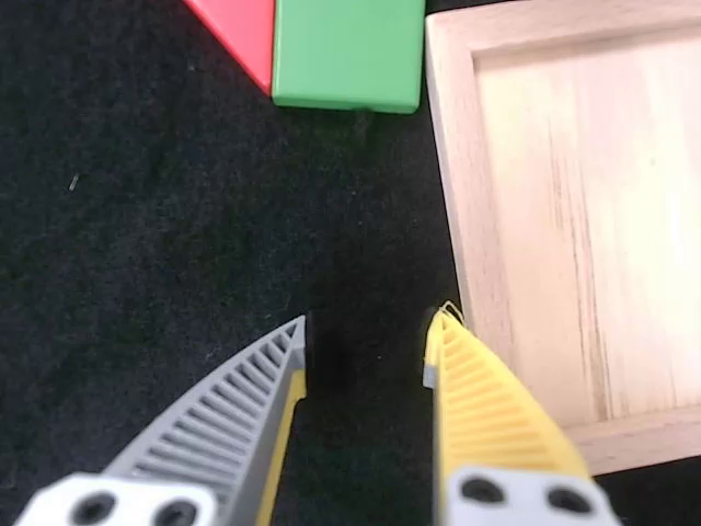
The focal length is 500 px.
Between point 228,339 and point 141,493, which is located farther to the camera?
point 228,339

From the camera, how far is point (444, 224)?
12.8 centimetres

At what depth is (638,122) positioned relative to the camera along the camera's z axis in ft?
0.421

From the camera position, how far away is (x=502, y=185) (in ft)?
0.415

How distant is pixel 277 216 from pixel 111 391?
6.1 centimetres

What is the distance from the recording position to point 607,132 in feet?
0.419

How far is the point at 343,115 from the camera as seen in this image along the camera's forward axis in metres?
0.125

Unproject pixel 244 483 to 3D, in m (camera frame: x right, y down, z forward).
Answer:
(-0.015, 0.035, 0.078)

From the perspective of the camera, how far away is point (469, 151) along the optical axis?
4.75 inches

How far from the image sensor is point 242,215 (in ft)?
0.410

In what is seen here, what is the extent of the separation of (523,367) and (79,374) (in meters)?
0.112

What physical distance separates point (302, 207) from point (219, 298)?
0.031m

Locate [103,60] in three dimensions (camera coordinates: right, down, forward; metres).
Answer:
(-0.057, -0.047, 0.121)

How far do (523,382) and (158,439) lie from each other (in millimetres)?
91

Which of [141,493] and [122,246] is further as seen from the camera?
[122,246]

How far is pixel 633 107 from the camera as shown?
12.8 cm

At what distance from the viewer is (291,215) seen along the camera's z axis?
0.412 ft

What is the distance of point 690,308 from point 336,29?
0.116 meters

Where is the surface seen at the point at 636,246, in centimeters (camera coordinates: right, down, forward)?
(7.8, -0.3, 13.1)

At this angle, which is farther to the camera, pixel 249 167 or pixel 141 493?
pixel 249 167

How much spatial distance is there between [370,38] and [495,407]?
85 mm
